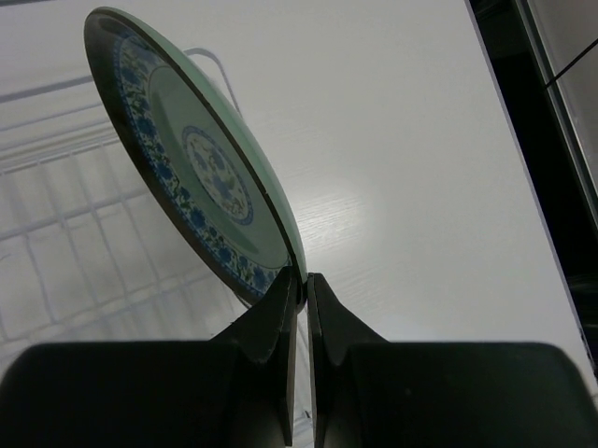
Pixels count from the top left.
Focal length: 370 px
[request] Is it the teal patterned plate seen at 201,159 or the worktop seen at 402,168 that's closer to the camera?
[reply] the teal patterned plate
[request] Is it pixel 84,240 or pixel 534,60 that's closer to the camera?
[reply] pixel 84,240
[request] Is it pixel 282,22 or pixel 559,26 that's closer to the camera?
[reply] pixel 282,22
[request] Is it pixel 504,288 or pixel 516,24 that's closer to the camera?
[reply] pixel 504,288
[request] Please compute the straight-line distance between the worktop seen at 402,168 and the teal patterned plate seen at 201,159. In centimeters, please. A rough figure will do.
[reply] 36 cm
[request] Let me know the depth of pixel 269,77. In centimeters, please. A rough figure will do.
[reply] 45 cm
